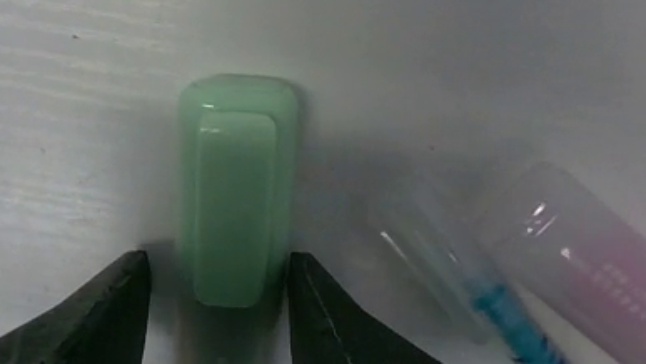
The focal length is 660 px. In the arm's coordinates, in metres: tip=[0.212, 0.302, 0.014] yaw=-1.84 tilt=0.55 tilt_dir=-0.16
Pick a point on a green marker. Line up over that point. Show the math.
Green marker: at (236, 191)
Where the gripper would land: (216, 269)
Gap right in the picture ≈ 0.006 m
Gap up in the picture ≈ 0.023 m
Picture right, in the arm's axes = (cos(yaw), sin(yaw)) = (cos(-1.84), sin(-1.84)) = (-0.266, -0.964)
Picture up, in the arm's axes = (-sin(yaw), cos(yaw)) = (0.964, -0.266)
Move = gap right × picture right + gap up × picture up = 0.006 × (-0.266, -0.964) + 0.023 × (0.964, -0.266) = (0.021, -0.012) m
Target = tip + move = (0.212, 0.302) + (0.021, -0.012) = (0.233, 0.290) m
Distance to move = √(0.021² + (-0.012)²) = 0.024 m
Lined up already (within 0.02 m)? 0.024 ≥ 0.02, so no
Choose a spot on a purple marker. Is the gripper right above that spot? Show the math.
Purple marker: at (630, 293)
Where the gripper would land: (216, 269)
Gap right in the picture ≈ 0.094 m
Gap up in the picture ≈ -0.004 m
Picture right, in the arm's axes = (cos(yaw), sin(yaw)) = (cos(-1.84), sin(-1.84)) = (-0.266, -0.964)
Picture up, in the arm's axes = (-sin(yaw), cos(yaw)) = (0.964, -0.266)
Move = gap right × picture right + gap up × picture up = 0.094 × (-0.266, -0.964) + (-0.004) × (0.964, -0.266) = (-0.029, -0.090) m
Target = tip + move = (0.212, 0.302) + (-0.029, -0.090) = (0.183, 0.212) m
Distance to move = √((-0.029)² + (-0.090)²) = 0.095 m
Lined up (within 0.02 m)? 0.095 ≥ 0.02, so no
